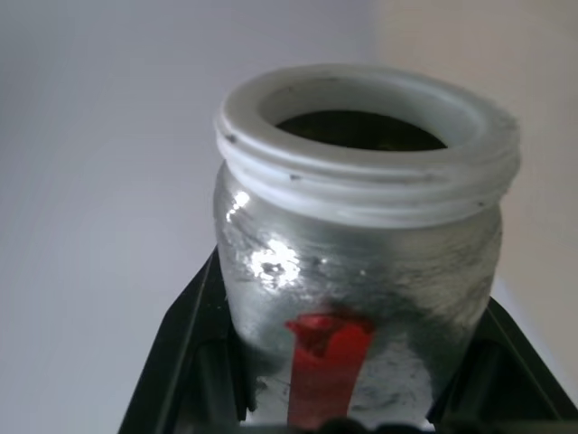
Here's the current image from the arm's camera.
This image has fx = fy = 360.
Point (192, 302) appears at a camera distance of 6.5cm.
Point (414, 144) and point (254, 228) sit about 3.4cm from each other.
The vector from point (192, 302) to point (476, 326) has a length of 5.2cm.
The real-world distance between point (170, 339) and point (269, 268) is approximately 2.1cm.
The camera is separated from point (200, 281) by 7.0cm.
